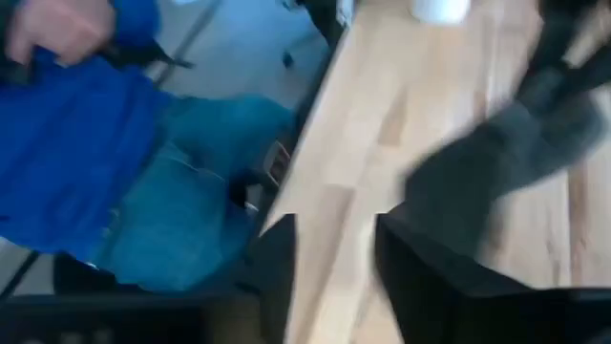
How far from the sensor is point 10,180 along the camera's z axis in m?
0.463

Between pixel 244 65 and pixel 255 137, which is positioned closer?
pixel 255 137

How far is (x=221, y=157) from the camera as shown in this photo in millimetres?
608

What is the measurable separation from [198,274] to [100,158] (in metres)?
0.259

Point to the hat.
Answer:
(505, 163)

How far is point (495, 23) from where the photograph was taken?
18.17 inches

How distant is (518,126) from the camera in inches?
6.30

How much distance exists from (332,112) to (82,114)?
420 mm

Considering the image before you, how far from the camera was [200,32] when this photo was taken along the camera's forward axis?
2137mm

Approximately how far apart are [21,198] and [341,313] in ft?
1.696

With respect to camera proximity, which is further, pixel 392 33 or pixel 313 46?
pixel 313 46

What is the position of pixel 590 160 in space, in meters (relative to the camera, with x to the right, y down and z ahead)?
(0.303, -0.014, 0.333)

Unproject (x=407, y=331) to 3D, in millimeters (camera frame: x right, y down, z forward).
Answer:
(25, 41, 80)

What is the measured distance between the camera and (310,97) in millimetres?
474

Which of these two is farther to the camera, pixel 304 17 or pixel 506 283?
pixel 304 17

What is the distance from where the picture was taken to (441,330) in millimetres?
64

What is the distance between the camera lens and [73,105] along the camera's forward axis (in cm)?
50.8

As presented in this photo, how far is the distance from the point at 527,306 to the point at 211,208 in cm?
56.3
